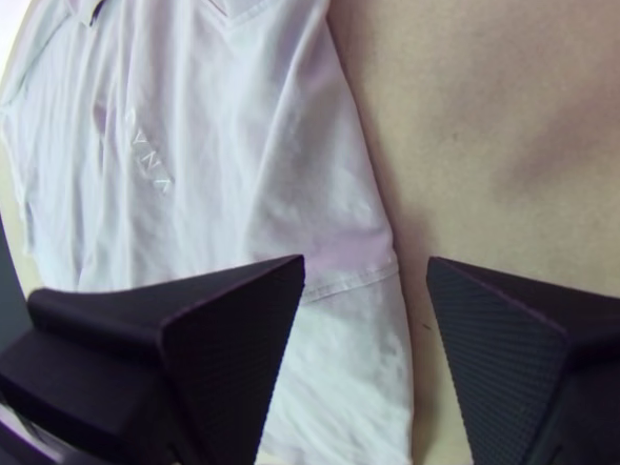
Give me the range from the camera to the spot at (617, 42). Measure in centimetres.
8
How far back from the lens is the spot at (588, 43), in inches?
3
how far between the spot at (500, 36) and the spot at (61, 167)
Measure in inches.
15
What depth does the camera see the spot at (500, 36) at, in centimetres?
10
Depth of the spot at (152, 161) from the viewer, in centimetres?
21
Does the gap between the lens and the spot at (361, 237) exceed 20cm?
no
